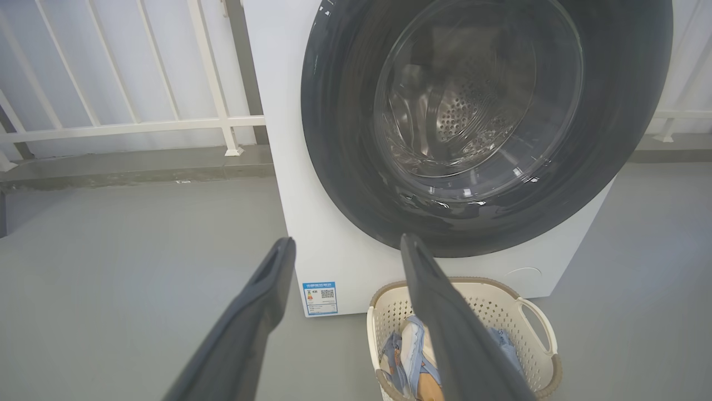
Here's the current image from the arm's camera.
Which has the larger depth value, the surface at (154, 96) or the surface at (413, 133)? the surface at (154, 96)
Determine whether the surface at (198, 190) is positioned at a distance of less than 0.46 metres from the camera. no
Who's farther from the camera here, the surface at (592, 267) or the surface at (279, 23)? the surface at (592, 267)
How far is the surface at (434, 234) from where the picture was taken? ~0.456 metres
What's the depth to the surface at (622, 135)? ~0.371 metres
